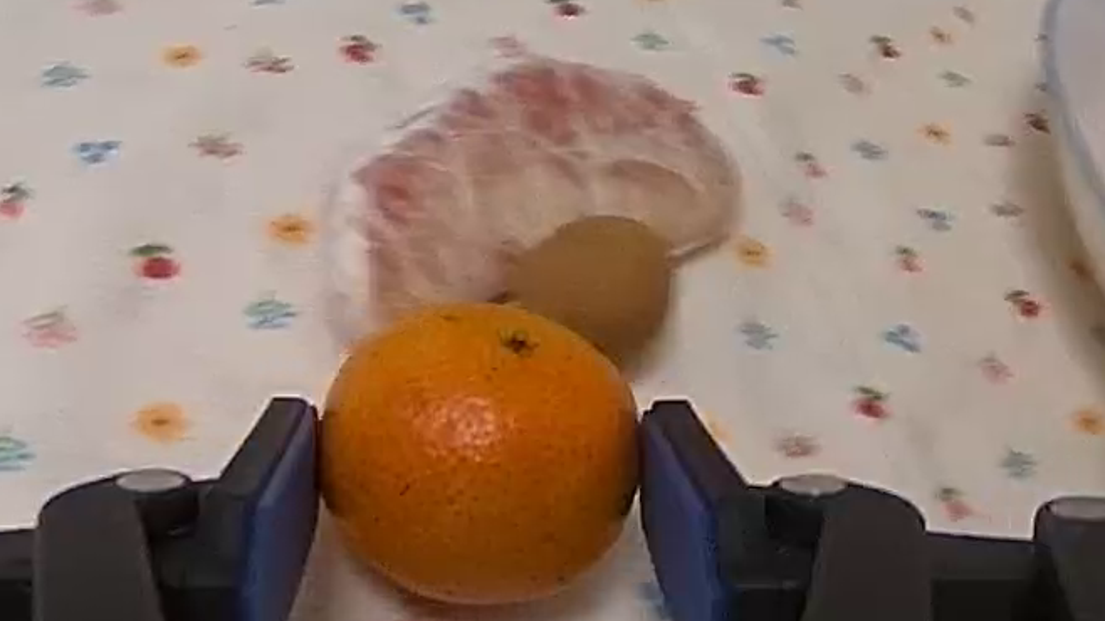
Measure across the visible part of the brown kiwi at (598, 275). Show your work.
Actual span ≈ 2.4 cm
Edge pixels: (539, 243), (666, 313)
Span in the image = √((666 - 539)² + (313 - 243)²) = 145 px
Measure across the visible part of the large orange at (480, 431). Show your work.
Actual span ≈ 3.8 cm
Edge pixels: (480, 304), (480, 608)
Span in the image = 608 - 304 = 304 px
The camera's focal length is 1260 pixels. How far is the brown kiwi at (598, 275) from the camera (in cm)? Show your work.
Depth = focal length × actual span / span in the image = 1260 × 2.4 / 145 = 20.9 cm
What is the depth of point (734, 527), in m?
0.112
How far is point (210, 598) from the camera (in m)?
0.101
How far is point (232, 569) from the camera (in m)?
0.104
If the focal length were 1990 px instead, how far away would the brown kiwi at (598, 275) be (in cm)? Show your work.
Depth = focal length × actual span / span in the image = 1990 × 2.4 / 145 = 32.9 cm
